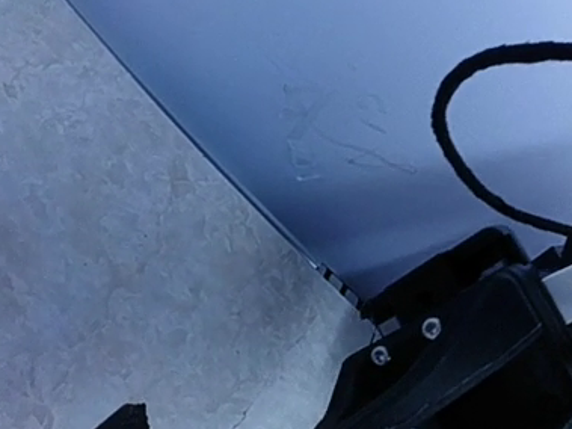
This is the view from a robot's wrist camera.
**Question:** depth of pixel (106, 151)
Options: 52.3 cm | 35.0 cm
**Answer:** 52.3 cm

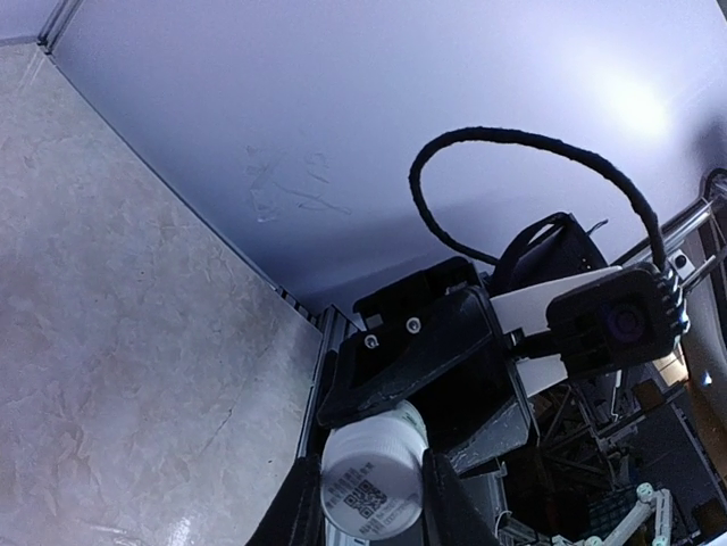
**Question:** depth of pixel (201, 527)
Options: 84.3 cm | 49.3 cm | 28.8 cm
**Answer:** 28.8 cm

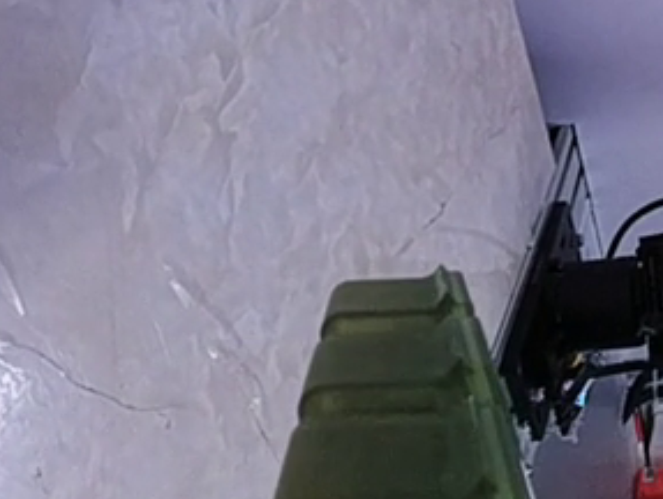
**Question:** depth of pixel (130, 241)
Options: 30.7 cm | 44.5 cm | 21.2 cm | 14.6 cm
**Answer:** 21.2 cm

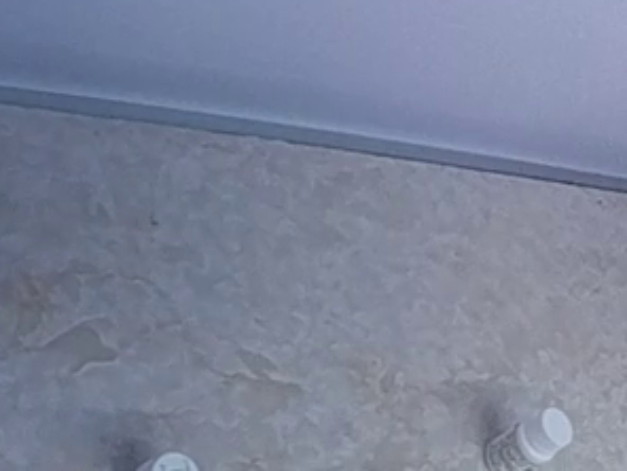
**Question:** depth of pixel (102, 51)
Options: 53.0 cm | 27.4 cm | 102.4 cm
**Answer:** 53.0 cm

